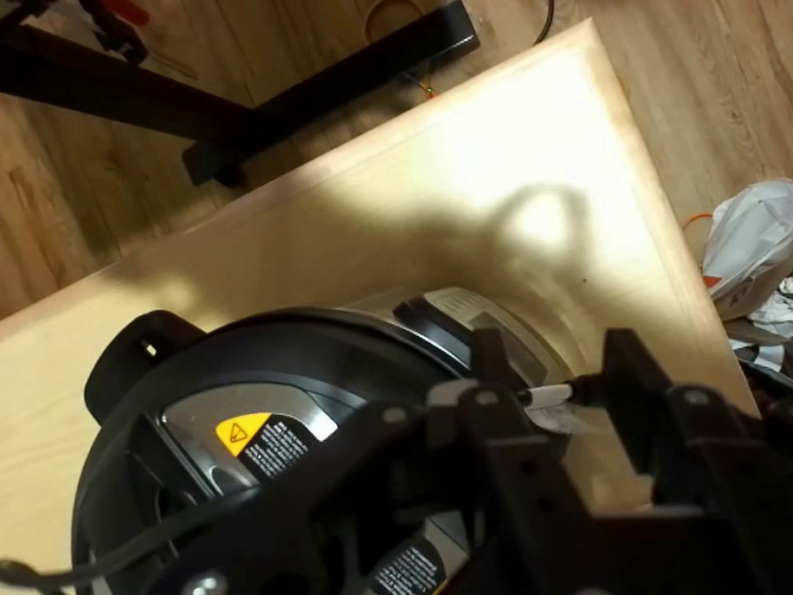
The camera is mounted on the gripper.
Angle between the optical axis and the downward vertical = 18°
